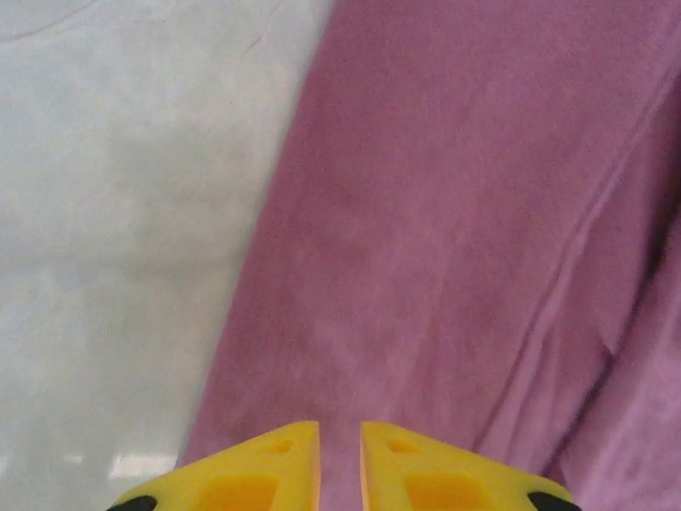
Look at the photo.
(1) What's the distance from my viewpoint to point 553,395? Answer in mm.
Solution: 146mm.
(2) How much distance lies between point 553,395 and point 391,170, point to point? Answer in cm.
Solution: 8.8cm.
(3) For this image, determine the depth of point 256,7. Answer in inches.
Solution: 4.2in.
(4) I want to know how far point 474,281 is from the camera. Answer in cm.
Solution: 13.5cm.
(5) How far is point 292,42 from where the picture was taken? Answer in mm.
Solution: 111mm.
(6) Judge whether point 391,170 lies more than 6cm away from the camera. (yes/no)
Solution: Yes.
